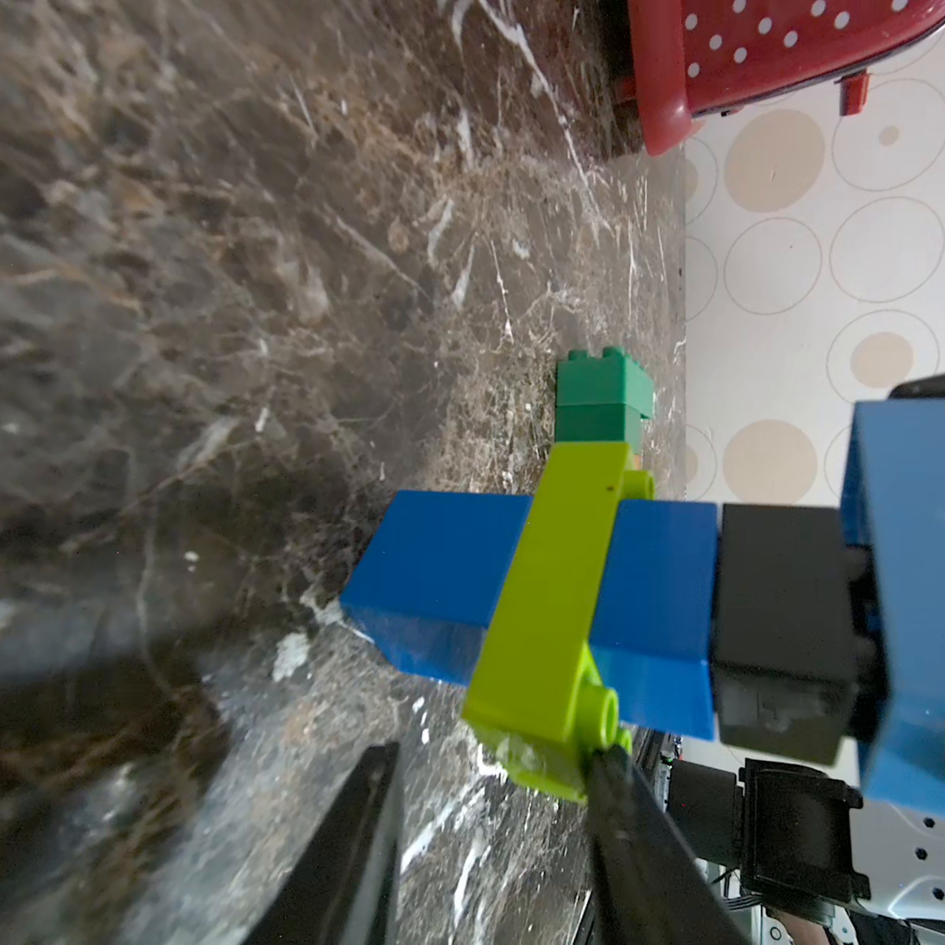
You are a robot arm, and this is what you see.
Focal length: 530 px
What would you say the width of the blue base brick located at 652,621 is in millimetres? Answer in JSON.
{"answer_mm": 19}
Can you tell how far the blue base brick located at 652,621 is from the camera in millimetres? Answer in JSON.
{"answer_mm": 90}
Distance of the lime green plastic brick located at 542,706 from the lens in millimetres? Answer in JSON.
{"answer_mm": 87}
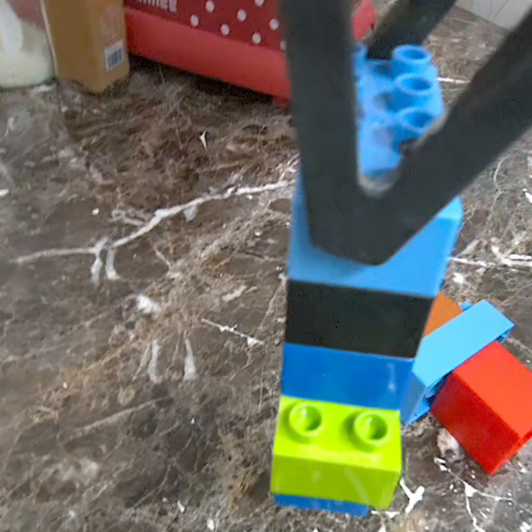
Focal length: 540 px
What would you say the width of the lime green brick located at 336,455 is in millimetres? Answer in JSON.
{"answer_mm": 31}
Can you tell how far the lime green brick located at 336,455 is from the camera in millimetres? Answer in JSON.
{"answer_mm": 131}
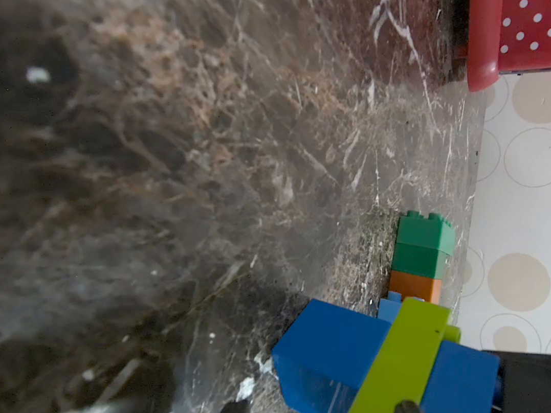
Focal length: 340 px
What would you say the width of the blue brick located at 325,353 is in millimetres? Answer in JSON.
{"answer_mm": 35}
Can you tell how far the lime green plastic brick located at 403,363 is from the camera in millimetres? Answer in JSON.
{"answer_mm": 119}
